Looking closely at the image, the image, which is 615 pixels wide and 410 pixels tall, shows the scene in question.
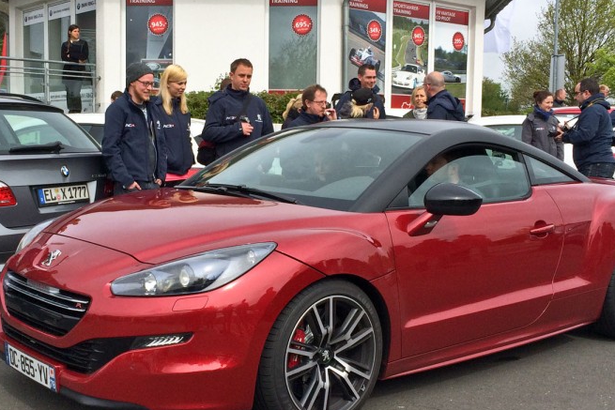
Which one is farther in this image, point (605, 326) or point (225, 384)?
point (605, 326)

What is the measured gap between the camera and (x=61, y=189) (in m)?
5.65

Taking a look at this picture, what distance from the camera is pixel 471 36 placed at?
1859 cm

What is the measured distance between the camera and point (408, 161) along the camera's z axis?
409cm

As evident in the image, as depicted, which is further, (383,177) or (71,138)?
(71,138)

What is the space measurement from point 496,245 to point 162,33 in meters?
12.8

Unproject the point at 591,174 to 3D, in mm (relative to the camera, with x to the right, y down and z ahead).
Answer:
(2890, -305, 8242)

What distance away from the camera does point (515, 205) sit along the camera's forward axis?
442 centimetres

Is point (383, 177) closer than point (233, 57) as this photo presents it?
Yes

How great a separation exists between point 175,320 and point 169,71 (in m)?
3.72

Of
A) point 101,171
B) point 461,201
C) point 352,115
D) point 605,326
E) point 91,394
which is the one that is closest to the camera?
point 91,394

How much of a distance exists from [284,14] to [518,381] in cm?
1260

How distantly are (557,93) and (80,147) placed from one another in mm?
10568

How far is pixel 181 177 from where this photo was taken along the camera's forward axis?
6.82 m

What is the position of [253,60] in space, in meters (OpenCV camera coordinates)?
(-1.08, -2.86, 15.80)

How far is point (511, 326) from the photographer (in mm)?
4372

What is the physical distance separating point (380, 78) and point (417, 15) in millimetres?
1783

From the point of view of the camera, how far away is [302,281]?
337 cm

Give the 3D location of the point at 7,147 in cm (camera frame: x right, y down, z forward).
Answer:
(-209, -40, 550)

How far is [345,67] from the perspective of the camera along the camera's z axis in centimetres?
1594

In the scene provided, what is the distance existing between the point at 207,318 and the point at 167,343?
0.19 metres

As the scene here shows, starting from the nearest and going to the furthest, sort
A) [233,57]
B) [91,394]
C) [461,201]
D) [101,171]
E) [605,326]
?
1. [91,394]
2. [461,201]
3. [605,326]
4. [101,171]
5. [233,57]

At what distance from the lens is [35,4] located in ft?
58.7
